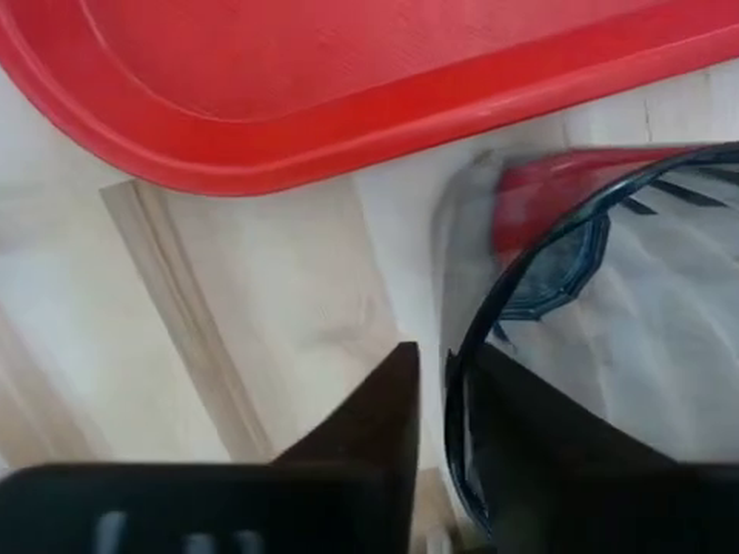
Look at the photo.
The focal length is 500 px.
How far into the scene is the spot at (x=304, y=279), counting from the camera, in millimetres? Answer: 189
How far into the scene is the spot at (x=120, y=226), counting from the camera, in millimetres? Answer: 179
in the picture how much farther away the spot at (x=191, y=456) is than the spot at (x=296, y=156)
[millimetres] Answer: 67
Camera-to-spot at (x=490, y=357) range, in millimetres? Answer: 93
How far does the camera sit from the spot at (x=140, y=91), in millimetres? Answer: 161
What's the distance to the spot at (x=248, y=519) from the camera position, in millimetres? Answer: 35
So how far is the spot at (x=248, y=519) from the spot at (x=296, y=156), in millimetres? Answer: 127
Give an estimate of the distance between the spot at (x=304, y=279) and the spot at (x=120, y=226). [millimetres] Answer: 66
